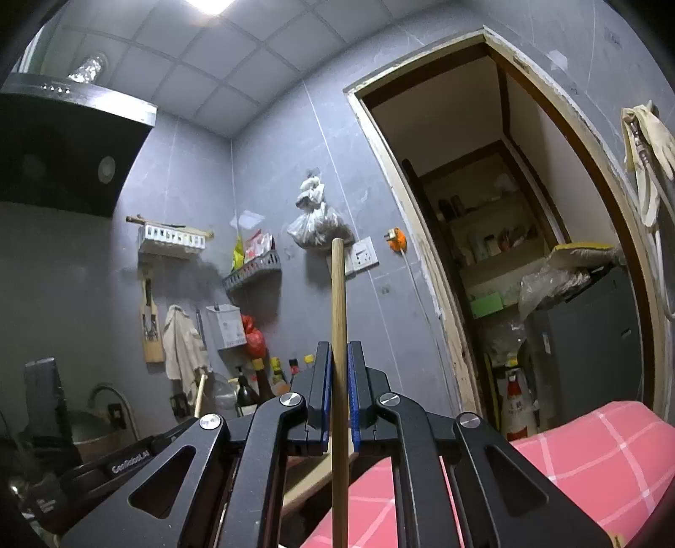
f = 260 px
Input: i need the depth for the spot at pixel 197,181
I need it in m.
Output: 1.071 m.
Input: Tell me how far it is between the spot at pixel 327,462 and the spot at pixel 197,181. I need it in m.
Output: 1.255 m.
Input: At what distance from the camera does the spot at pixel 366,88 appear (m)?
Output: 0.881 m.
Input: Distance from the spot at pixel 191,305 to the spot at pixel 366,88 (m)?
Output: 1.141 m.
